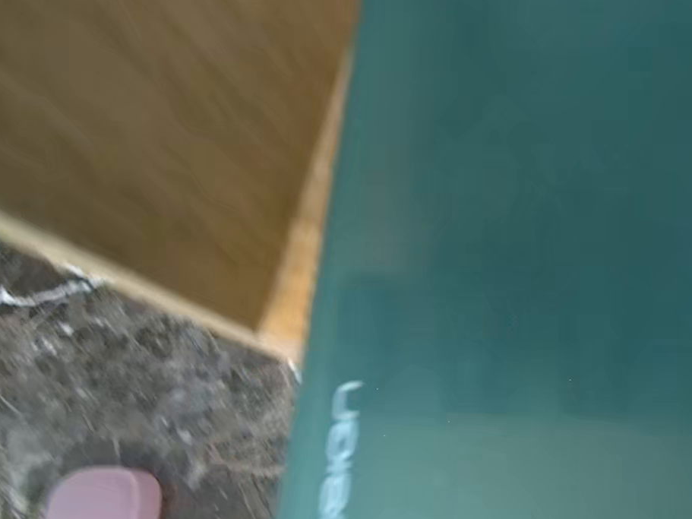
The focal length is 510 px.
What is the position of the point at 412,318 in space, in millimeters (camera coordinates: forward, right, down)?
(82, 11, 9)

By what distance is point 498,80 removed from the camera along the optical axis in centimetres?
9.6

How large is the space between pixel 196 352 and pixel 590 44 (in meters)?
0.338

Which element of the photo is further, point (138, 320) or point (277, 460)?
point (138, 320)

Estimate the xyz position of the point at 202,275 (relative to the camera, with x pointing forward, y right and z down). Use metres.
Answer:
(0.106, -0.025, 0.004)

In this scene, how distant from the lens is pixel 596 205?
7.9cm

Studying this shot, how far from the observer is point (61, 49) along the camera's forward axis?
8.5 cm

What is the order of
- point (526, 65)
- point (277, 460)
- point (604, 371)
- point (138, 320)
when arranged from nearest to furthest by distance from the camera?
point (604, 371) → point (526, 65) → point (277, 460) → point (138, 320)

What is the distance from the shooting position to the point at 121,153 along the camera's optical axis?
0.092 meters

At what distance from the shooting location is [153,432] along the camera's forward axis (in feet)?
1.231

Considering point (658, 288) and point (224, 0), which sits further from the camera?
point (224, 0)

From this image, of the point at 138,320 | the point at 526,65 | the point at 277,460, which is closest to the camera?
the point at 526,65

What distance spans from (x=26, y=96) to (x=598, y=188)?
0.265ft

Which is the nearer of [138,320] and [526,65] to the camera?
[526,65]

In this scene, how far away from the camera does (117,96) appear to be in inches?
3.60

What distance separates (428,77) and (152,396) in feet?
1.127

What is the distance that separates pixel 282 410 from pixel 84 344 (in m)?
0.193

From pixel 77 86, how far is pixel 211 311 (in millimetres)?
39

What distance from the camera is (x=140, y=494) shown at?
34.1 centimetres

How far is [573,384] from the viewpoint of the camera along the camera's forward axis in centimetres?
6.7

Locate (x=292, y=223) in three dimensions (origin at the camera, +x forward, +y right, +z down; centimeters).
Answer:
(12.4, -1.0, -0.7)

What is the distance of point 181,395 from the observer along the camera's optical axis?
374 millimetres

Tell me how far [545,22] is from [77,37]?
7.4 centimetres
